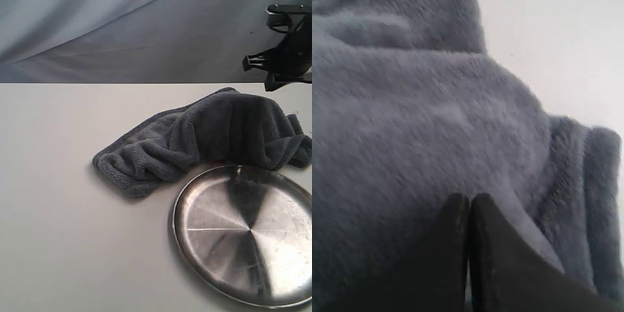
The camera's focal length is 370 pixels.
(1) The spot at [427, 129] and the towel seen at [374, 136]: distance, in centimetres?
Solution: 2.1 centimetres.
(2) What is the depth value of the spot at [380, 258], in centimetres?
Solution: 13.4 centimetres.
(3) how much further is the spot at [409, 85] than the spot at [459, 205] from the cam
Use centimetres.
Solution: 6.1 centimetres.
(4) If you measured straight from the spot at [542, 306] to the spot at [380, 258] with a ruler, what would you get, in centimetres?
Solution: 8.7 centimetres.
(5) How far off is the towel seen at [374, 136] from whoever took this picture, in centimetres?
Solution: 14.6 centimetres.
